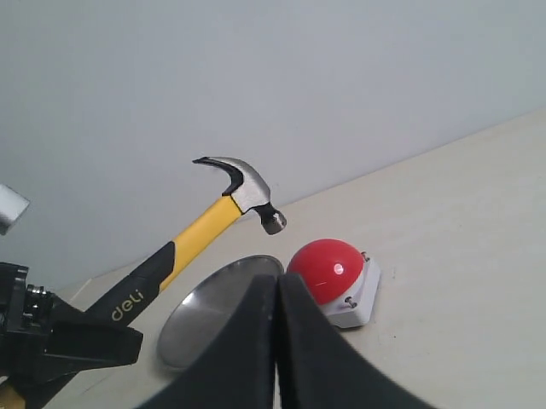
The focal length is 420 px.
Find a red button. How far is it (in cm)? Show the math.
Position in the image: (328, 267)
Edge pixels: (311, 241), (371, 313)
Size in pixels = √((371 − 311)² + (313 − 241)²) = 94 px
Actual size ≈ 9.4 cm
Depth = focal length × actual size ÷ size in pixels = 420 × 9.4 ÷ 94 = 42.0 cm
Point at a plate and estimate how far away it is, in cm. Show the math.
Position in the image: (206, 311)
Edge pixels: (161, 358), (265, 255)
Size in pixels = √((265 − 161)² + (358 − 255)²) = 146 px
Actual size ≈ 19.4 cm
Depth = focal length × actual size ÷ size in pixels = 420 × 19.4 ÷ 146 = 55.8 cm
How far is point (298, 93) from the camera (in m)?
0.643
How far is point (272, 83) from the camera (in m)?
0.641
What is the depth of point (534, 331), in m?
0.323
